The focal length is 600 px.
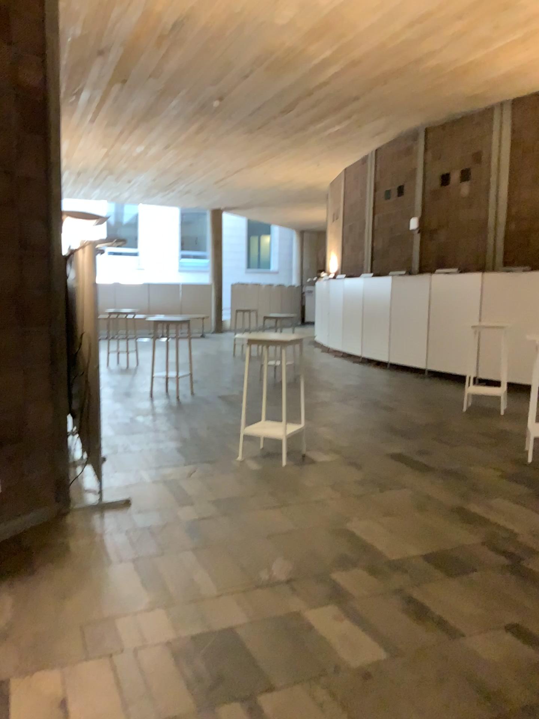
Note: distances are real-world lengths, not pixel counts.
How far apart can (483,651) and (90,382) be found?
10.4 ft

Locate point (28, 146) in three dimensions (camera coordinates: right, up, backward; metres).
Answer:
(-1.55, 1.33, -3.85)

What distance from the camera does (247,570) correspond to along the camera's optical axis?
3355 mm

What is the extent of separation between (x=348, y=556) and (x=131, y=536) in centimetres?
137

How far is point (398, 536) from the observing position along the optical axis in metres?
3.85

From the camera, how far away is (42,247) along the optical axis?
157 inches

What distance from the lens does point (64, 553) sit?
11.6 ft

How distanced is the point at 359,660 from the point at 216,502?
203 centimetres

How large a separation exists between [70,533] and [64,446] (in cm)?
73

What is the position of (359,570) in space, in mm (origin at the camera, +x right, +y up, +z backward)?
(514, -1235, -3369)

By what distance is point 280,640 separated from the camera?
2.68m

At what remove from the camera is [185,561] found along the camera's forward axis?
11.3 feet

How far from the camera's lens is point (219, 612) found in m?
2.92

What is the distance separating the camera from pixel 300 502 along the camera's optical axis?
4.43 meters

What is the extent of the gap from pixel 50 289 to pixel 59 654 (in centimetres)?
237

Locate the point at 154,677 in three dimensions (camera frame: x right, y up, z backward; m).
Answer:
(-0.46, -1.32, -2.43)

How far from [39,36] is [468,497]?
4.40 meters

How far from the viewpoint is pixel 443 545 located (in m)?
3.72
